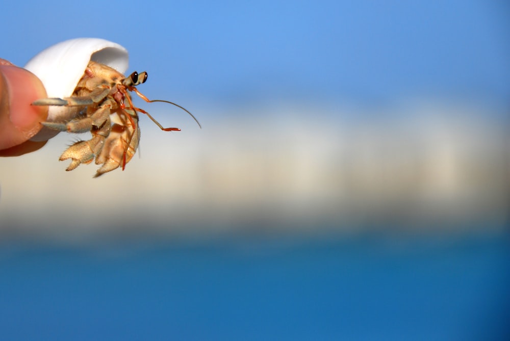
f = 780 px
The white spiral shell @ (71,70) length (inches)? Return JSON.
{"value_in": 1.0}
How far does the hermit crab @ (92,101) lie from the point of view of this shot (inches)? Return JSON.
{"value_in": 6.2}
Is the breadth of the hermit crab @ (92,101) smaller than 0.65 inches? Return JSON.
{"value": false}
